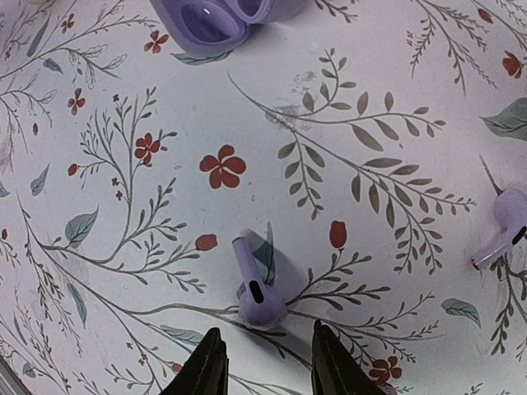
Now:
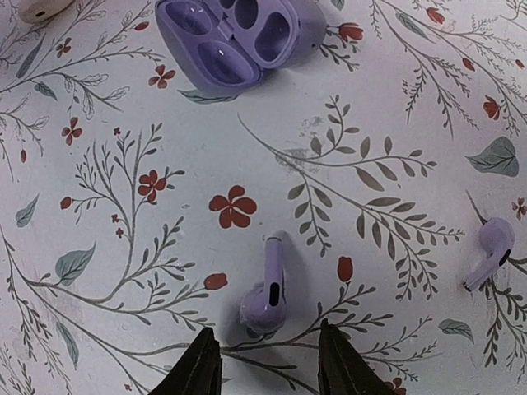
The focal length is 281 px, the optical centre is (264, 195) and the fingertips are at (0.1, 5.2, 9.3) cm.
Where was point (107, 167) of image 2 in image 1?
[107, 133]
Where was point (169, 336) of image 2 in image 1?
[164, 295]
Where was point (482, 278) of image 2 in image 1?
[493, 256]
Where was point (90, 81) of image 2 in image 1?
[91, 52]
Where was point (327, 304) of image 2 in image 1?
[318, 270]
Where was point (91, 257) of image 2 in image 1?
[95, 220]
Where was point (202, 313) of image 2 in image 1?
[194, 274]
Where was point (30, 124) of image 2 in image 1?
[40, 99]
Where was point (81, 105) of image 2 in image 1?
[84, 76]
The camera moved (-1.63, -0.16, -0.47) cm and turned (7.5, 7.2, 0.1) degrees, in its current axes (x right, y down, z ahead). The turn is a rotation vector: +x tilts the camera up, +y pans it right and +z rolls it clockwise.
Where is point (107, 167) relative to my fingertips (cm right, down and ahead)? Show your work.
In image 1: (107, 133)
Lens distortion: significant, but it mostly cancels in the depth
Without the rotation = (107, 133) rotated by (-7.5, -7.2, -0.1) degrees = (61, 168)
Shift in x = 61 - 107 = -46 px
Pixels from centre = 61 - 264 = -203 px
Depth = (focal length · move right - pixels from centre · move ahead) / shift = (281 · (-1.63) - (-203) · (-0.47)) / (-46) = (-458.03 - 95.41) / (-46) = -553.44 / (-46) = 12.0 cm
Right of the camera ≈ -7.5 cm
Down from the camera ≈ -1.3 cm
From the fingertips = (right, down, depth) - fingertips = (-7.5, -1.3, 12.0) - (0.1, 5.2, 9.3) = (-7.6, -6.5, 2.7) cm
Between the fingers? no
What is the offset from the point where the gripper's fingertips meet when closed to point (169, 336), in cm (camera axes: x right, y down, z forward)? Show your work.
In image 1: (164, 295)
Lens distortion: significant, but it mostly cancels in the depth
Without the rotation = (164, 295) rotated by (-7.5, -7.2, -0.1) degrees = (115, 346)
Shift in x = 115 - 169 = -54 px
Pixels from centre = 115 - 264 = -149 px
Depth = (focal length · move right - pixels from centre · move ahead) / shift = (281 · (-1.63) - (-149) · (-0.47)) / (-54) = (-458.03 - 70.03) / (-54) = -528.06 / (-54) = 9.8 cm
Right of the camera ≈ -3.8 cm
Down from the camera ≈ 5.6 cm
From the fingertips = (right, down, depth) - fingertips = (-3.8, 5.6, 9.8) - (0.1, 5.2, 9.3) = (-3.9, 0.4, 0.5) cm
Between the fingers? maybe
